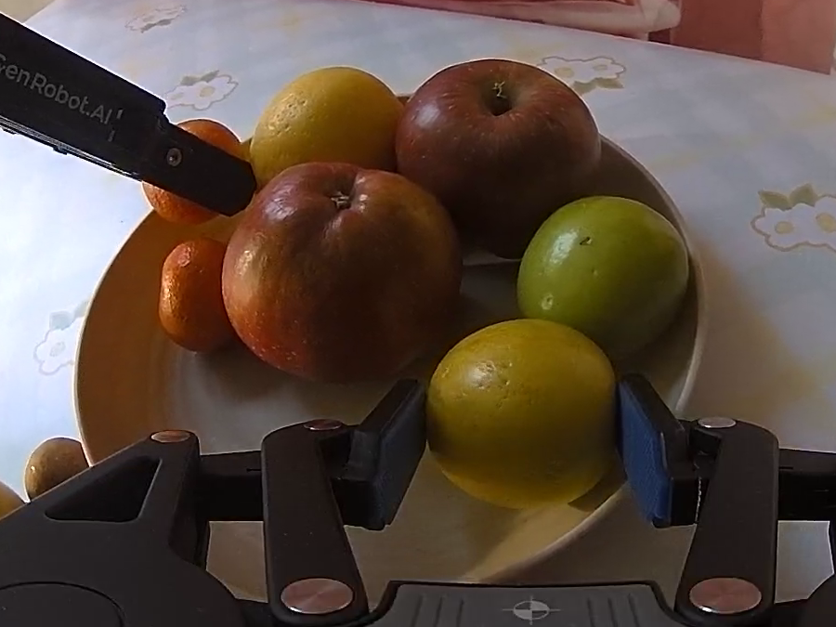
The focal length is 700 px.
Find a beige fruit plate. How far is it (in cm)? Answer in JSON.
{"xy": [138, 384], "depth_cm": 20.3}
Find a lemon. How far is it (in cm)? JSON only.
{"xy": [520, 404], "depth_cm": 12.2}
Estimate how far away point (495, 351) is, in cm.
12.8
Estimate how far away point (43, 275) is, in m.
0.262
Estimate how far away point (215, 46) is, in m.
0.399
